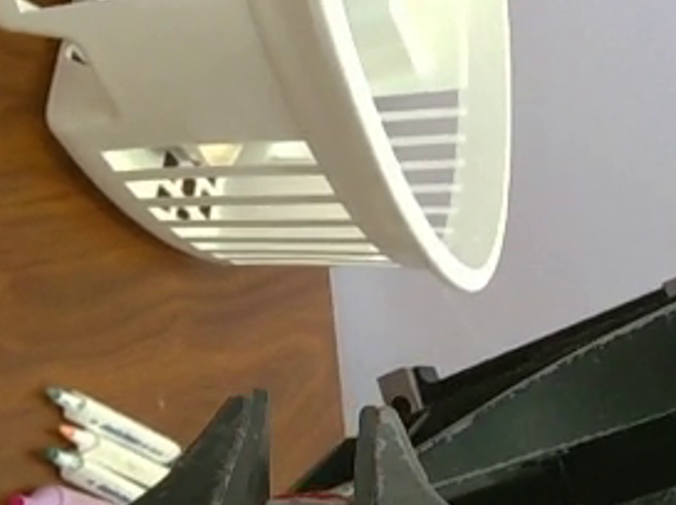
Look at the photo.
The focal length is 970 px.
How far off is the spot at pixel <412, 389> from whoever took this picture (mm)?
Roughly 250 mm from the viewpoint.
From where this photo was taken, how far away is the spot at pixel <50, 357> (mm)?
424 mm from the camera.
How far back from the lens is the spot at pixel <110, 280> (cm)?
47.1 cm.
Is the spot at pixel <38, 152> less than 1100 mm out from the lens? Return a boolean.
True
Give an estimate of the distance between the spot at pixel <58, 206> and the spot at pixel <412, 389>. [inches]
Around 9.6 in, point to point.
